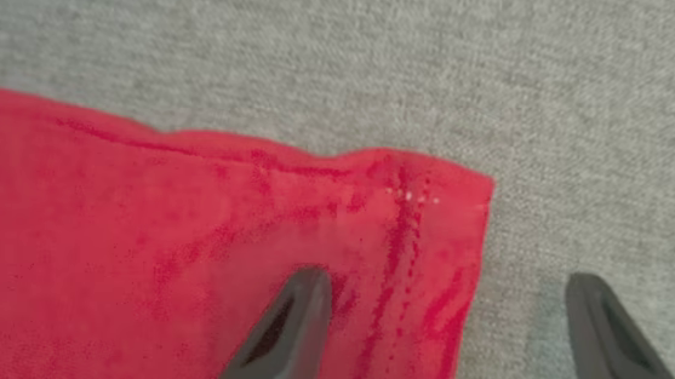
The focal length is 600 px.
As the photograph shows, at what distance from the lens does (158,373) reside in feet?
0.35

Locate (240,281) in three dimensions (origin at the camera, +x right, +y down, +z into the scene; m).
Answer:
(-0.017, 0.017, 0.109)

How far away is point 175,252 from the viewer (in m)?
0.11

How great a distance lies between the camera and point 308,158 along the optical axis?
0.367 ft

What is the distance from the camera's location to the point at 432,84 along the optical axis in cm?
11.8

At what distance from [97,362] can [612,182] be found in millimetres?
102

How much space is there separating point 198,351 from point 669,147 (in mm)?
100

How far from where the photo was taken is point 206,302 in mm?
109

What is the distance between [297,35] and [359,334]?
0.06 meters

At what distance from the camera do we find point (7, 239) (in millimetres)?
111

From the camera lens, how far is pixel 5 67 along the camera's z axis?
0.394 feet

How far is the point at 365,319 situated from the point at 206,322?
0.092 feet

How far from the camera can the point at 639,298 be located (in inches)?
4.38

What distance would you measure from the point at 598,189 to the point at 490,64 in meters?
0.03

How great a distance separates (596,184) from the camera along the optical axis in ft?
0.38

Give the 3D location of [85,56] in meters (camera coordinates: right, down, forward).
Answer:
(-0.046, -0.025, 0.120)

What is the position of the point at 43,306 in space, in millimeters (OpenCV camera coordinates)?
(-51, 21, 109)

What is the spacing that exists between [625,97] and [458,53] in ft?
0.12
